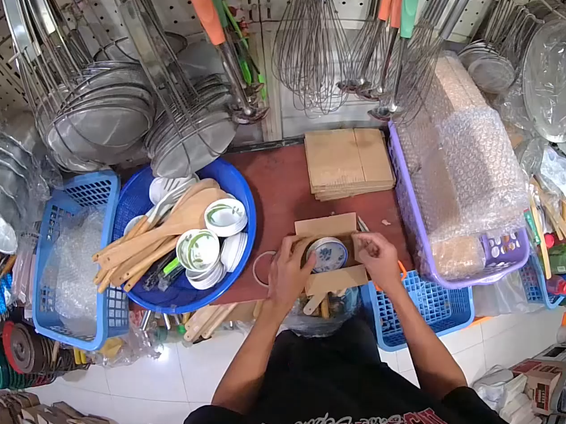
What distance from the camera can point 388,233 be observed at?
0.642 meters

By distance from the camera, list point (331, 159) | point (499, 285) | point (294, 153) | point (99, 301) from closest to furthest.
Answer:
point (99, 301) → point (331, 159) → point (294, 153) → point (499, 285)

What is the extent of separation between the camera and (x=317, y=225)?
0.555m

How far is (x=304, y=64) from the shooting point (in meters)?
0.484

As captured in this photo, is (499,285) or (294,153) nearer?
(294,153)

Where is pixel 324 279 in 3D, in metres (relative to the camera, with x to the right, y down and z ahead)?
(0.082, 0.135, 0.532)

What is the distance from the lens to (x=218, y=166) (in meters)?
0.598

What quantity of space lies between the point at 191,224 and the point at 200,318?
1.615 feet

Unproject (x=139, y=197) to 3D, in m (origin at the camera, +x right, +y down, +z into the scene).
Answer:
(-0.347, -0.037, 0.601)

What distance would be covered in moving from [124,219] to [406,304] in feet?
2.077

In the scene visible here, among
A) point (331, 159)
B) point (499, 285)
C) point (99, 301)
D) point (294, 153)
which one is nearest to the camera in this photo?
point (99, 301)

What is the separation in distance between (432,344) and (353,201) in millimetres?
405

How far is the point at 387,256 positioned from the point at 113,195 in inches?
23.47

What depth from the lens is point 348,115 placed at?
76.4 centimetres

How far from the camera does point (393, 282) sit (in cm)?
47.3

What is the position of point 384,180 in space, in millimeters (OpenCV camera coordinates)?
(251, -80, 650)

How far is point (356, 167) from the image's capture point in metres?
0.647

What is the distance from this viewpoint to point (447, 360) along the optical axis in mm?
359

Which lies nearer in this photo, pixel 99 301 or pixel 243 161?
pixel 99 301

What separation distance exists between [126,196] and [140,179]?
0.170ft

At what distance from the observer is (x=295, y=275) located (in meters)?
0.508

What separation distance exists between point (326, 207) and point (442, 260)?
1.018 feet
